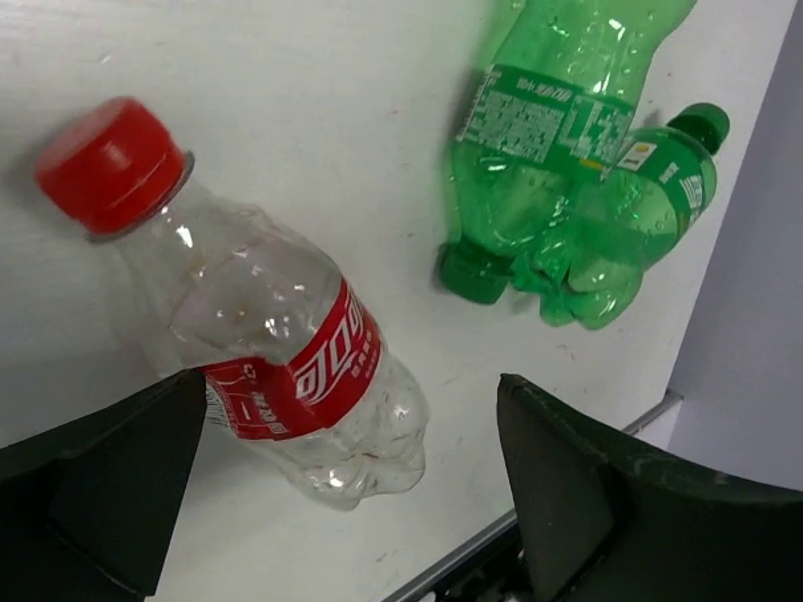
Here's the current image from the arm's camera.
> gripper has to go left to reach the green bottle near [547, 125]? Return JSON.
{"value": false}
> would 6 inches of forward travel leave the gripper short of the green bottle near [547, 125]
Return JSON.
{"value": false}
